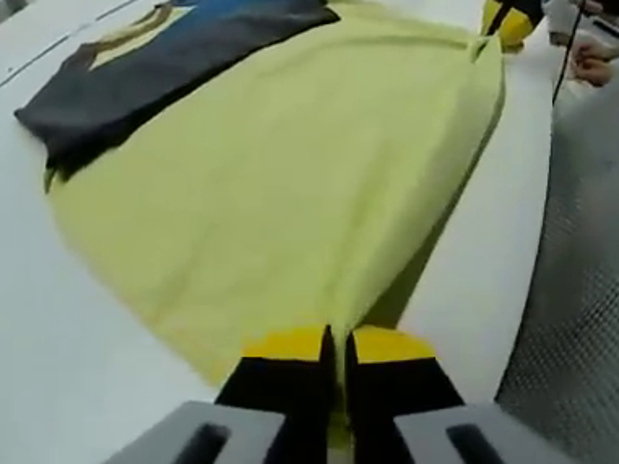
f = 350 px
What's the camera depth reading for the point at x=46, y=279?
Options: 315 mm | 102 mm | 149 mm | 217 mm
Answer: 149 mm
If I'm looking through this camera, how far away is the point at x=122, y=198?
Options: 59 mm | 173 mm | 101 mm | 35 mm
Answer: 173 mm
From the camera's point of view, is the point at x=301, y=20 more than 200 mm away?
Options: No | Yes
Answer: Yes
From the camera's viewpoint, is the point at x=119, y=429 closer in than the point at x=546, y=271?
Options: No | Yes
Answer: Yes
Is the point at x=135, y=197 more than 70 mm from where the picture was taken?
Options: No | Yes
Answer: Yes
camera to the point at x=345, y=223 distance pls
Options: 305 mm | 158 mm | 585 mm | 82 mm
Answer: 158 mm
